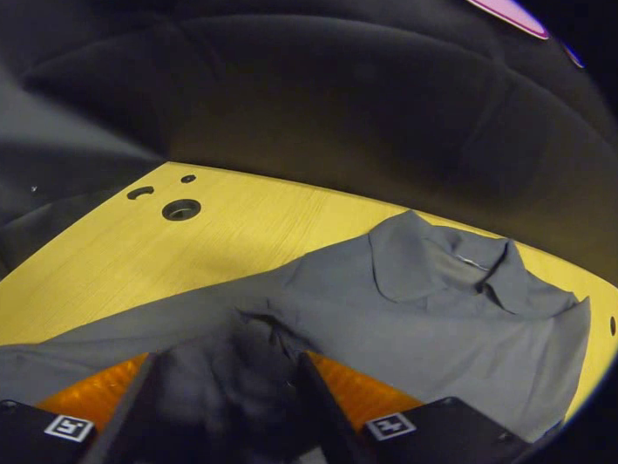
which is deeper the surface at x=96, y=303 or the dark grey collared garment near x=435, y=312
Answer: dark grey collared garment near x=435, y=312
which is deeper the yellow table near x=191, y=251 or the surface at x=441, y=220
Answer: surface at x=441, y=220
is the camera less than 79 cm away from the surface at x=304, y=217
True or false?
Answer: true
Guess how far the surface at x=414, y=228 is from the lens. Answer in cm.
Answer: 31.2
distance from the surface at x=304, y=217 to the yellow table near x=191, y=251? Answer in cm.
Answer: 14.2
